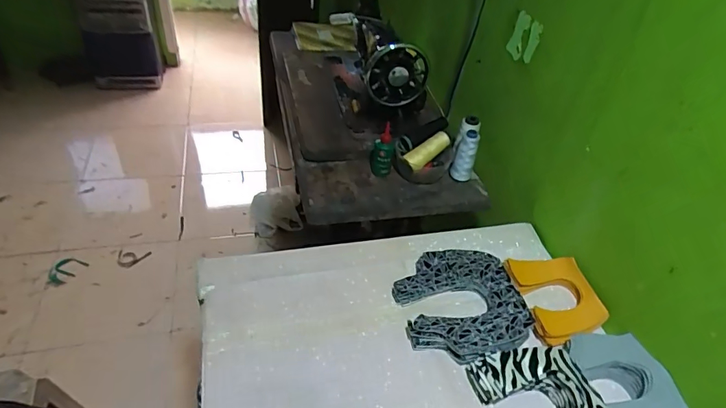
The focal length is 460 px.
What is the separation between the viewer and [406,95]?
982 mm

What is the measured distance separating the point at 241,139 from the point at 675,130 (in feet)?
6.506

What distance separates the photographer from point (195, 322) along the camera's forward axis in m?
1.490

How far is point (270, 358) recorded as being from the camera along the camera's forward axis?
647 mm

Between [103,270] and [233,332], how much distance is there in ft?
3.766

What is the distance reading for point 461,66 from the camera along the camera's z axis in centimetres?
106.8

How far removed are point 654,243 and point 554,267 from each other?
186 mm

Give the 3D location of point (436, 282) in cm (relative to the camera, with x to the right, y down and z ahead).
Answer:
(12.0, 12.9, 74.5)

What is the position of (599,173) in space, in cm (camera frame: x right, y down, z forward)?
(37.3, -4.9, 70.9)

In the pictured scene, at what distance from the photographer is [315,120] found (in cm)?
107.0

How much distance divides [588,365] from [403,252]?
32.6 cm

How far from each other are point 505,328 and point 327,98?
74.4cm

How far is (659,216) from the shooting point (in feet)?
1.977

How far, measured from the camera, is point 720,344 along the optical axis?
1.780ft

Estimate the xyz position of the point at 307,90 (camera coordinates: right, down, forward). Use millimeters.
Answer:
(-142, -296, 1198)

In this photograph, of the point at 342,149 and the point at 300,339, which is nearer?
the point at 300,339

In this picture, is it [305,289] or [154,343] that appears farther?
[154,343]

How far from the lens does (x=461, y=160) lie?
3.124 feet

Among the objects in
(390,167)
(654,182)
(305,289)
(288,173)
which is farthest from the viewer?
(288,173)

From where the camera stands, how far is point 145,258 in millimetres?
1627

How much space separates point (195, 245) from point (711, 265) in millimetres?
1577

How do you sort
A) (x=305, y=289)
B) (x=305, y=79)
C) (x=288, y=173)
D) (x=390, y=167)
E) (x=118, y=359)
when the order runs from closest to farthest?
(x=305, y=289) → (x=390, y=167) → (x=305, y=79) → (x=118, y=359) → (x=288, y=173)
